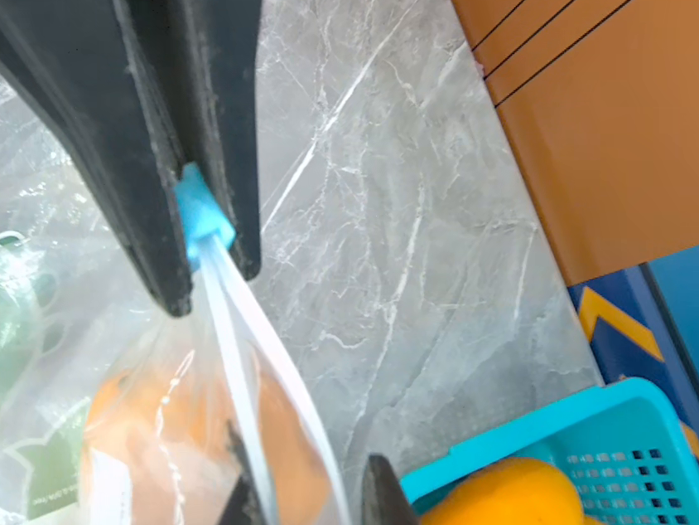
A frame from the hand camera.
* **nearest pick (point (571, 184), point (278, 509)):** point (278, 509)
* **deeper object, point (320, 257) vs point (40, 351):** point (320, 257)
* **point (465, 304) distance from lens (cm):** 52.8
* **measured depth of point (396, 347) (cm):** 48.6
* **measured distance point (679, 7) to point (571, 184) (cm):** 18.4
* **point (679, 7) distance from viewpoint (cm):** 45.2
